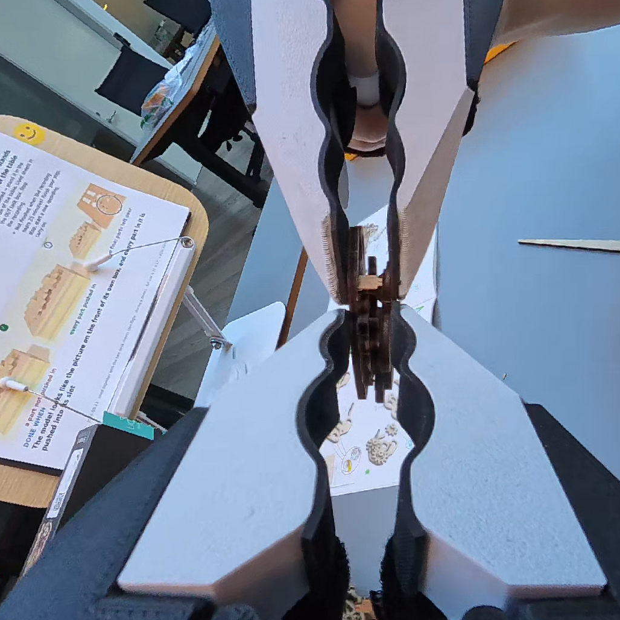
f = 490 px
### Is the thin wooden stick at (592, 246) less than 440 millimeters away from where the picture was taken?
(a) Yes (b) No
(a) Yes

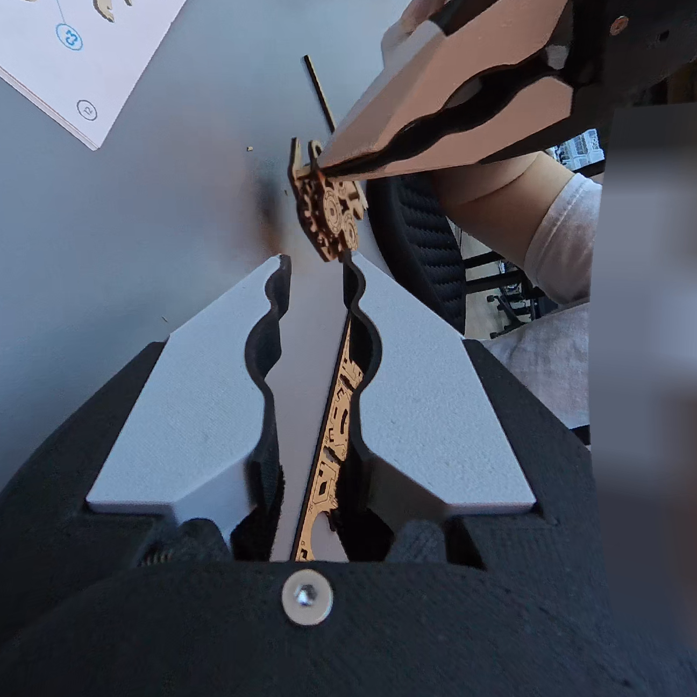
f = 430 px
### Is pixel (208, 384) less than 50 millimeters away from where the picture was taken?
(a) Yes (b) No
(b) No

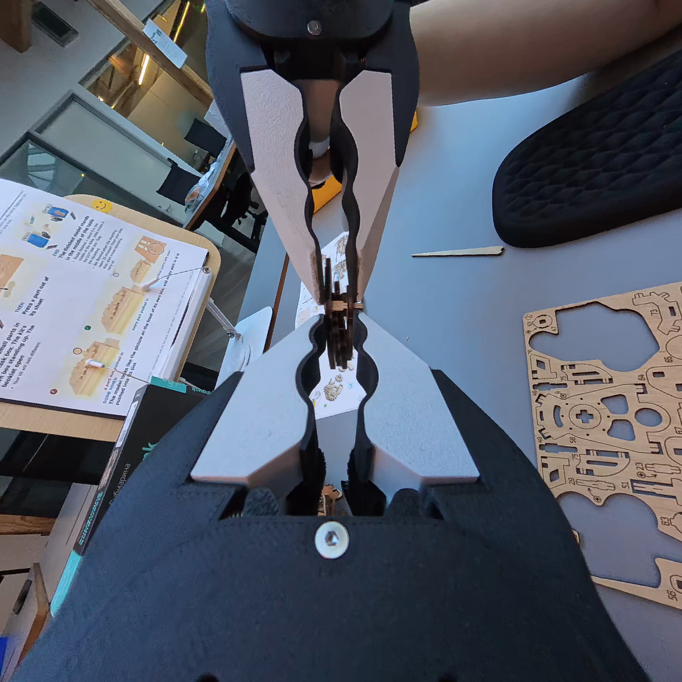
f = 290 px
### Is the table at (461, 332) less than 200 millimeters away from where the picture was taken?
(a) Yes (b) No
(b) No

